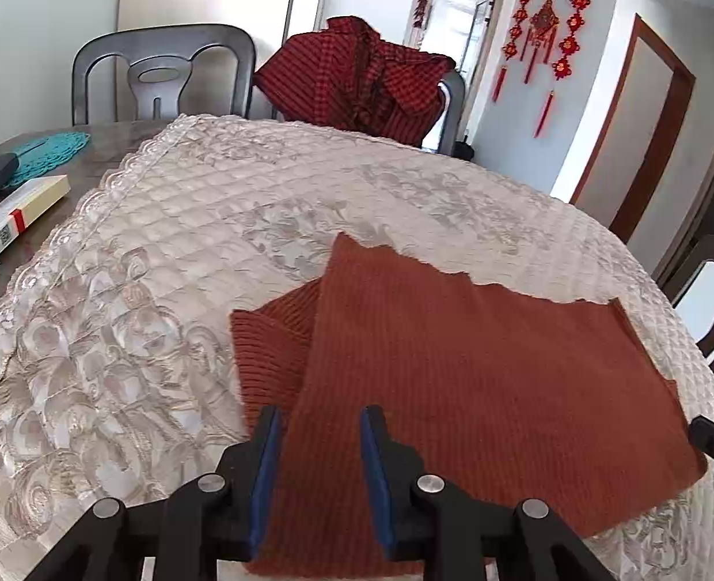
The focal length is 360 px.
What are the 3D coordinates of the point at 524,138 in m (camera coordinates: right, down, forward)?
(1.297, -1.172, 2.317)

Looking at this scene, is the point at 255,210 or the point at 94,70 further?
the point at 94,70

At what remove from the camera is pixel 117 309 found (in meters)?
0.168

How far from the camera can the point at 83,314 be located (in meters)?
0.158

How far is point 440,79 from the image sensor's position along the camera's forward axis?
0.661 metres

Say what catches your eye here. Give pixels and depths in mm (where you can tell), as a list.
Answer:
- teal doily [47, 151]: 322 mm
- grey plastic chair [162, 71]: 517 mm
- cream quilted cover [105, 342]: 150 mm
- red checked garment [364, 76]: 646 mm
- white carton [12, 221]

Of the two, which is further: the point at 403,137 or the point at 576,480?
the point at 403,137

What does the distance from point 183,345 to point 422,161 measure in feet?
1.413

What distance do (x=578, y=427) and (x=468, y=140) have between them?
3.545 metres

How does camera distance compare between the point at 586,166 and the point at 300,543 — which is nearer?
the point at 300,543

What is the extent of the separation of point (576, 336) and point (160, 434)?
0.273m

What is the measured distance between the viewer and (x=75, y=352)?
13.9cm

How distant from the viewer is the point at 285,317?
17.3cm

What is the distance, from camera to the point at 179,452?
122 mm

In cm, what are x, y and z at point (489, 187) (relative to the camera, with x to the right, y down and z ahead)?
(19.7, -15.3, 48.3)

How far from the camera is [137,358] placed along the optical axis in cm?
14.9

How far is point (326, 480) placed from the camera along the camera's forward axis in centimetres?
10.8

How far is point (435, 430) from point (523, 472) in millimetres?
47
